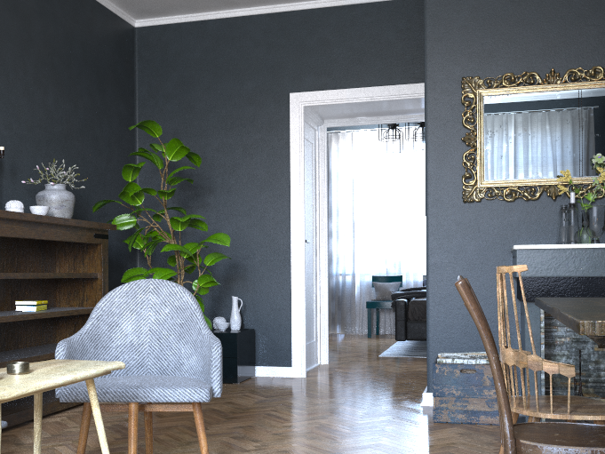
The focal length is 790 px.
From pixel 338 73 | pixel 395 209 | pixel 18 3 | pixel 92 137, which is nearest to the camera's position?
pixel 18 3

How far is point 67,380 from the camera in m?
2.13

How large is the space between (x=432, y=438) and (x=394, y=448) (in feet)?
1.03

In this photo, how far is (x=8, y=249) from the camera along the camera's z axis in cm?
474

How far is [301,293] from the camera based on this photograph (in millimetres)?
6286

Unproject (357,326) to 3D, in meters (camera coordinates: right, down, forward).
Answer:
(0.75, 1.36, 10.77)

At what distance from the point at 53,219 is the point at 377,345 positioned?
17.5 ft

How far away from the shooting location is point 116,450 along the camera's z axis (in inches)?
142

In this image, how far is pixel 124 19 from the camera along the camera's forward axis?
657 cm

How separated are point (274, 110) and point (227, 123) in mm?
409

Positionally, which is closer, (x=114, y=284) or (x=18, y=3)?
(x=18, y=3)

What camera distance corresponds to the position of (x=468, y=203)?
4.95 meters

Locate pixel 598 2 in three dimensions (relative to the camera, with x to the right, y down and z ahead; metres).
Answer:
(1.74, -1.32, 4.84)

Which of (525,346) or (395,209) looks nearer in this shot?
(525,346)

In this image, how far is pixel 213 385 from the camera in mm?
2969

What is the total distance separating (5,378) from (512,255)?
348 centimetres

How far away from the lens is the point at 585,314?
1883 millimetres

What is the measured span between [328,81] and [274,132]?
1.92ft

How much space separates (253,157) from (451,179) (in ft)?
6.59

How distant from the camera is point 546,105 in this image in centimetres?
486

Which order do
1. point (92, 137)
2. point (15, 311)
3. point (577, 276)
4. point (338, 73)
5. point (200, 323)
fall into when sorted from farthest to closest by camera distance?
point (338, 73) → point (92, 137) → point (15, 311) → point (577, 276) → point (200, 323)

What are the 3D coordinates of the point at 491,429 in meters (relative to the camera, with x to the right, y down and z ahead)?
(0.99, 1.07, 4.16)

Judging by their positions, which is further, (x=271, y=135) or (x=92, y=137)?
(x=271, y=135)
